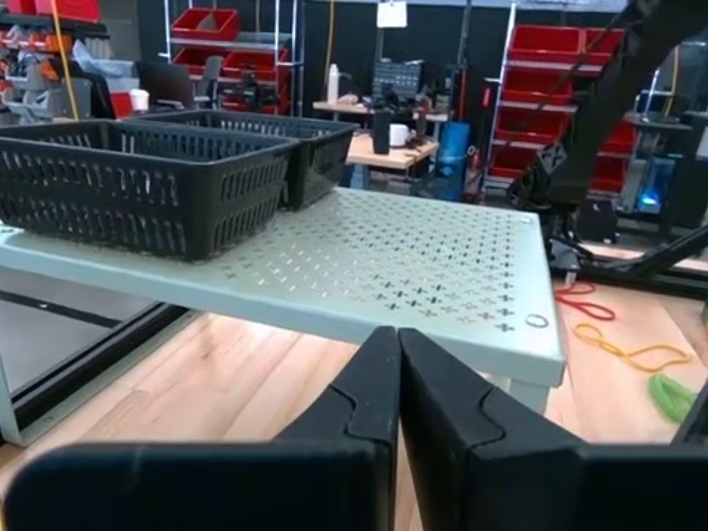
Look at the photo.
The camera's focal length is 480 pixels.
Input: Please compare the spot at x=61, y=98 and the spot at x=322, y=276 and say which is nearer to the camera.
Output: The spot at x=322, y=276
Input: Is the camera closer to the spot at x=555, y=260 than to the spot at x=37, y=22?
Output: Yes
Input: How far is the spot at x=37, y=22 away from the spot at x=555, y=260?
Output: Approximately 9.1 feet
Input: The spot at x=182, y=43 vs the spot at x=130, y=65, which is nearer the lens?
Output: The spot at x=130, y=65
